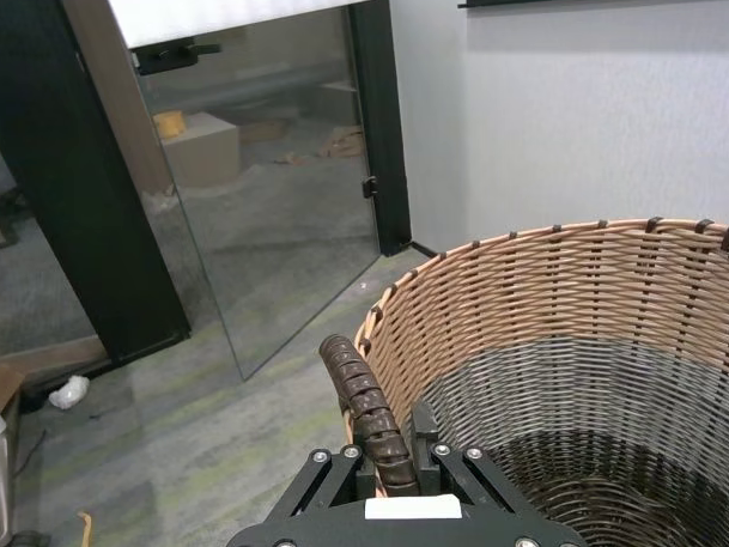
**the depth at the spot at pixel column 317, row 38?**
~1.52 m.

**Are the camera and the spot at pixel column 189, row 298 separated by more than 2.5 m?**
Nope.

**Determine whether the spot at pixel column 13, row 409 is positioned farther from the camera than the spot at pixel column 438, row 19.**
Nope.

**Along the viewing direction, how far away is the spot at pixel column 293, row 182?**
~1.63 m.

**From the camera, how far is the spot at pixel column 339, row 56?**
~1.61 m.

